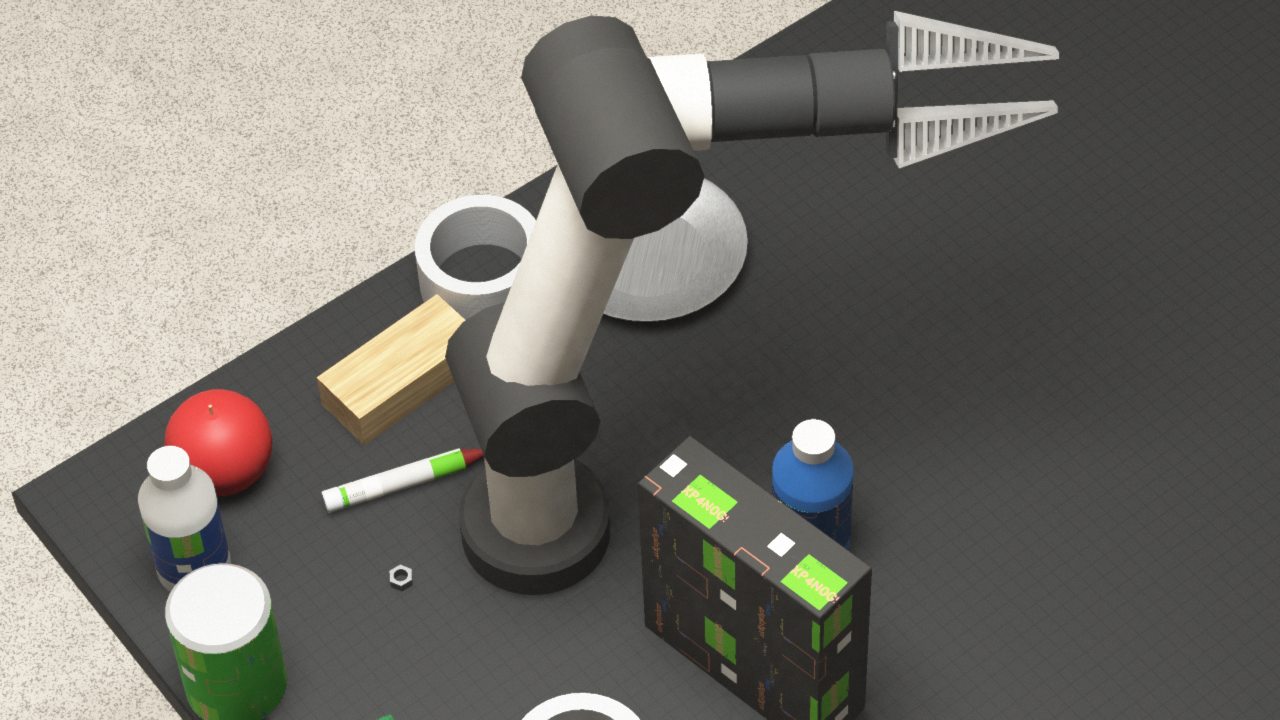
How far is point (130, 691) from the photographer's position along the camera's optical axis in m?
3.28

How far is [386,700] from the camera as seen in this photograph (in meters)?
2.39

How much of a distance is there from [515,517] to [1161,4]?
0.77 meters

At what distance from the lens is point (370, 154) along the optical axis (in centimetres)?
368.7

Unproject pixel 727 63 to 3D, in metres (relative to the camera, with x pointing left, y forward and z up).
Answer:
(-0.059, 2.217, 0.199)

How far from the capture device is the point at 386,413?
2515mm

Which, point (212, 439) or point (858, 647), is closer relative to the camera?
point (858, 647)

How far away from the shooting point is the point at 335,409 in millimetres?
2526

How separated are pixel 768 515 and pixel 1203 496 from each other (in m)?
0.40

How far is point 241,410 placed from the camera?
96.79 inches

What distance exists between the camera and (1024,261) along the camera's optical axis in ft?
8.56

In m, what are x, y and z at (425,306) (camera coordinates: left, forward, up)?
(0.166, 2.555, 0.041)

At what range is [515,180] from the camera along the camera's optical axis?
144.02 inches

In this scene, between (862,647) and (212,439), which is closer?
(862,647)

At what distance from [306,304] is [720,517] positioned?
1389mm

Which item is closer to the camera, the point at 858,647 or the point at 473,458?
the point at 858,647

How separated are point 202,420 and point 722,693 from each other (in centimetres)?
43.6
